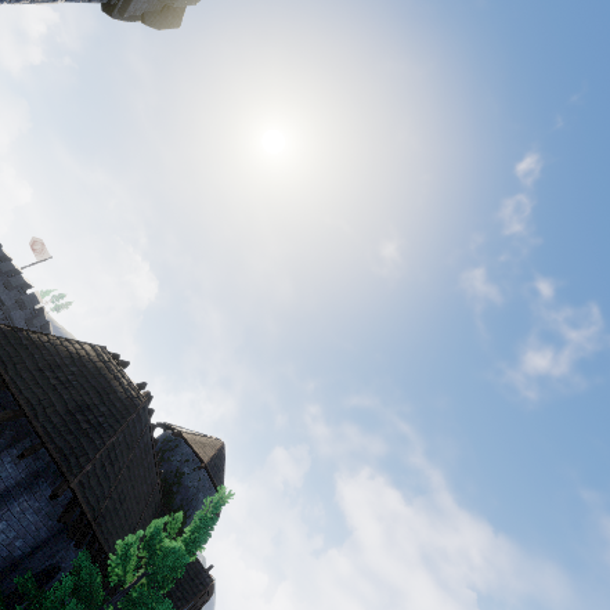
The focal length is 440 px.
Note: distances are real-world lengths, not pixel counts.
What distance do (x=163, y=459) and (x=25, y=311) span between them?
3226cm

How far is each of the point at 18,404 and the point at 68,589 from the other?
5.16 meters

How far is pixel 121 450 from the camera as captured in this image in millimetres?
15677

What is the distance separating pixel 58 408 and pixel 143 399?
2.87 metres

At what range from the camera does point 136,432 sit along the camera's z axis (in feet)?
54.7

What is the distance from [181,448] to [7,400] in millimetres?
13396

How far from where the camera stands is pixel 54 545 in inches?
589

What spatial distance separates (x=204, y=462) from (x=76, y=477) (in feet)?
45.3

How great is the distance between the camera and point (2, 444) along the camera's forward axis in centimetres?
1349

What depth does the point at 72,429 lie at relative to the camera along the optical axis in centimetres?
1397

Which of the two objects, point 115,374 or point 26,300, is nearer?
point 115,374

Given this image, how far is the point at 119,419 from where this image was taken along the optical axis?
50.0 ft

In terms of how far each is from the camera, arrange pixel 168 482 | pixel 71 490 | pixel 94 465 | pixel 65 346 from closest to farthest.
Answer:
pixel 71 490
pixel 94 465
pixel 65 346
pixel 168 482

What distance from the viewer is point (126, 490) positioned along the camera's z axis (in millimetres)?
17649

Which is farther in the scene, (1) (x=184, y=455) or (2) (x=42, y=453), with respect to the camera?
(1) (x=184, y=455)

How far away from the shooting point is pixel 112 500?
54.0 ft

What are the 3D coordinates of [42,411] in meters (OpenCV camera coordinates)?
(-7.72, 3.07, 13.92)

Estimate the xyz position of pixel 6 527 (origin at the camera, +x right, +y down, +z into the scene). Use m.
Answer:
(-7.83, 5.81, 12.73)

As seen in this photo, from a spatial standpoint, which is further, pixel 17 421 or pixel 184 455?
pixel 184 455

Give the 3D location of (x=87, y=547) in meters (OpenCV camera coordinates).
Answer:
(-7.34, 8.17, 16.31)

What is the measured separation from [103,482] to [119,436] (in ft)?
4.62

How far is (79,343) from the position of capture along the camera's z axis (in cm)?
1718

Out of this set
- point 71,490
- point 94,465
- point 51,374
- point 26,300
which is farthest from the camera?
point 26,300
